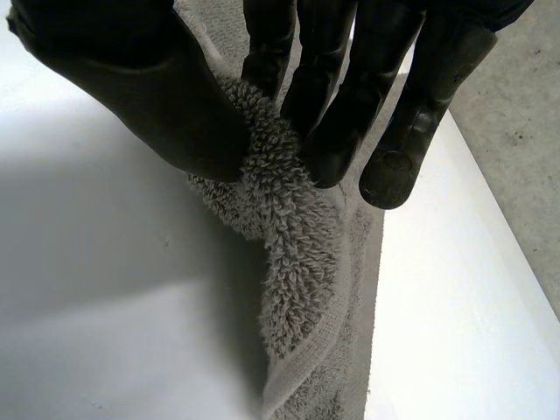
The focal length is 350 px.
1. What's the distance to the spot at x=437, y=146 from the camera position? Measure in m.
0.548 m
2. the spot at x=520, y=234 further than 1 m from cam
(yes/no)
no
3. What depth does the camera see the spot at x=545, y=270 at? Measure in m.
0.580 m
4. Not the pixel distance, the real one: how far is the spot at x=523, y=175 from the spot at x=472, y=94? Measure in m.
0.168 m
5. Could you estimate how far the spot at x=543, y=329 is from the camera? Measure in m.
0.520 m
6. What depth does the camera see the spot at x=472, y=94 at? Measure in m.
0.618 m
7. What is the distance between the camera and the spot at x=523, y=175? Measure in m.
0.584 m
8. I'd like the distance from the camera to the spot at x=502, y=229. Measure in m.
0.569 m
